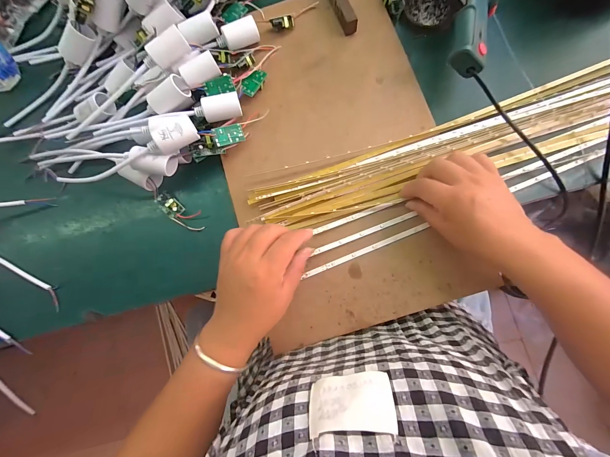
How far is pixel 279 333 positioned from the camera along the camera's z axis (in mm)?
307

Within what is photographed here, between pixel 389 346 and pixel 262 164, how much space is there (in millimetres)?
241

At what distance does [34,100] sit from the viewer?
1.266 ft

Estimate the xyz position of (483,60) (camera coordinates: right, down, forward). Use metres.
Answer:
(0.192, -0.181, 0.292)

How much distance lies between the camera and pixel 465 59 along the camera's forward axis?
29.2 cm

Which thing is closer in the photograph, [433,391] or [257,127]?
[433,391]

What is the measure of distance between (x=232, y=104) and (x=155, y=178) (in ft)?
0.434

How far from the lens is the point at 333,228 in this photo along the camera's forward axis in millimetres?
317

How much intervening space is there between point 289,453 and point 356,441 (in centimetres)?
4.4

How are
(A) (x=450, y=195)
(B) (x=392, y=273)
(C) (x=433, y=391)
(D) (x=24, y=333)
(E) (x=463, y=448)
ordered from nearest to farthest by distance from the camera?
(E) (x=463, y=448), (C) (x=433, y=391), (A) (x=450, y=195), (B) (x=392, y=273), (D) (x=24, y=333)

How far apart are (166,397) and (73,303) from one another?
0.190 metres

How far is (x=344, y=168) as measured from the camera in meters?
0.321

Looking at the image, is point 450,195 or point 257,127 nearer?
point 450,195

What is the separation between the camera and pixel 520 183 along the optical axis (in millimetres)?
311

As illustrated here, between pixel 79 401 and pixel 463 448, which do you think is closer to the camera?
pixel 463 448

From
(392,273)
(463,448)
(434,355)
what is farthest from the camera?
(392,273)

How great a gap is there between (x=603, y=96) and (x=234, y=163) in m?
0.428

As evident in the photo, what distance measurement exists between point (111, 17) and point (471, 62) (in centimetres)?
41.8

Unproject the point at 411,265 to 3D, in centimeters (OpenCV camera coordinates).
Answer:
(12.1, 4.2, 30.7)

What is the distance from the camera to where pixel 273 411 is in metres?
0.198

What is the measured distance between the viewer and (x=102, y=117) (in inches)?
13.19

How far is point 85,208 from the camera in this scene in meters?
0.351

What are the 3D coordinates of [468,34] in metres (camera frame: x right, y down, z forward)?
(0.174, -0.206, 0.289)
